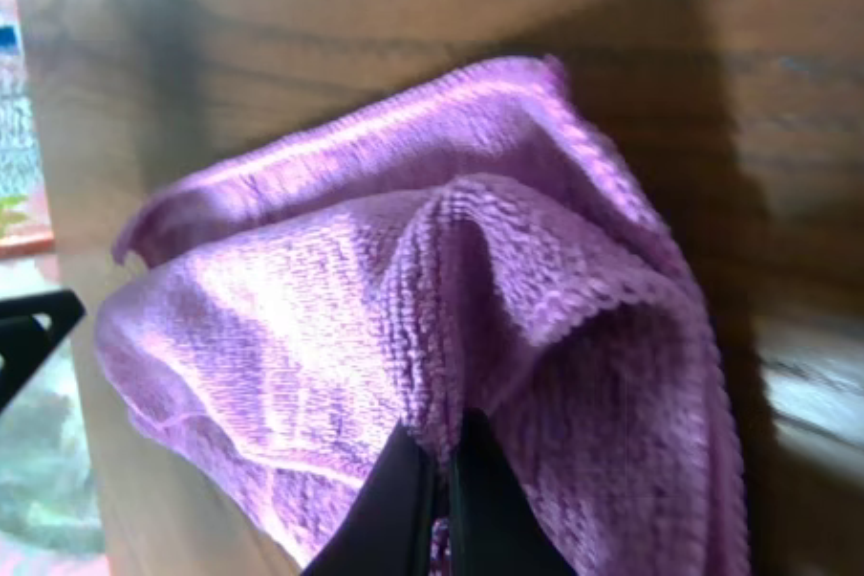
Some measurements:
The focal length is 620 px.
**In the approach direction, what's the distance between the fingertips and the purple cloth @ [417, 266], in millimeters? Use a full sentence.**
The axial distance from the jaws to the purple cloth is 9 mm.

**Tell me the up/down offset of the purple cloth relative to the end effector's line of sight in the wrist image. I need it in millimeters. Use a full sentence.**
To bring the jaws onto the purple cloth vertically in the wrist view, the gripper should travel 28 mm up.

